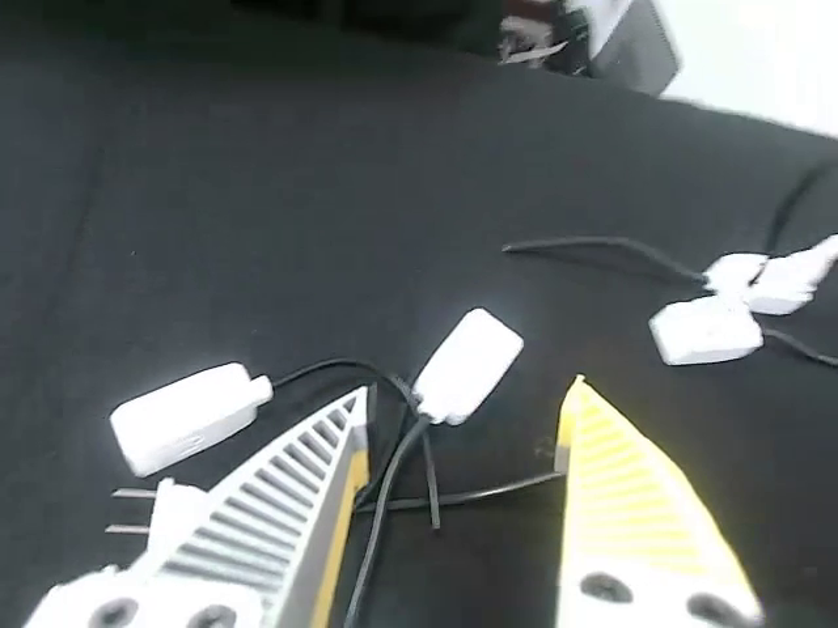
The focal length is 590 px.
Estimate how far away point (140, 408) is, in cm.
22.2
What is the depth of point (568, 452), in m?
0.113
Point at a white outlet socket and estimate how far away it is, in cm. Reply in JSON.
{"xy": [468, 365], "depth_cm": 27.3}
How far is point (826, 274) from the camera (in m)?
0.402
